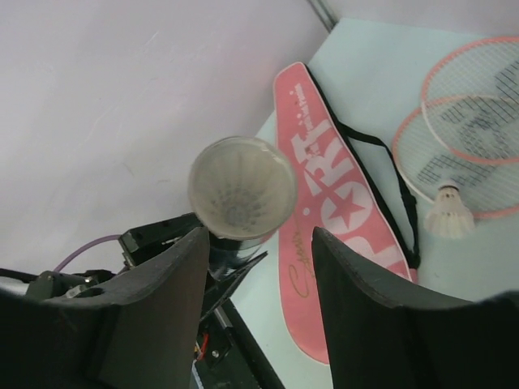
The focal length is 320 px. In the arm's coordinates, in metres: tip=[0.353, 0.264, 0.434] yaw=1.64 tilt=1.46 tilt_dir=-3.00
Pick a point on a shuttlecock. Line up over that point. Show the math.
Shuttlecock: pixel (449, 219)
Where the gripper would land: (446, 332)
Gap right in the picture ≈ 0.053 m
Gap up in the picture ≈ 0.140 m
Picture right, in the arm's axes = (cos(yaw), sin(yaw)) = (cos(1.64), sin(1.64)) = (-0.069, 0.998)
Picture up, in the arm's axes = (-sin(yaw), cos(yaw)) = (-0.998, -0.069)
Move = gap right × picture right + gap up × picture up = 0.053 × (-0.069, 0.998) + 0.140 × (-0.998, -0.069) = (-0.143, 0.043) m
New position = tip + move = (0.353, 0.264) + (-0.143, 0.043) = (0.210, 0.307) m
Distance to move = √((-0.143)² + 0.043²) = 0.149 m
Already lined up (within 0.02 m)? 0.149 ≥ 0.02, so no
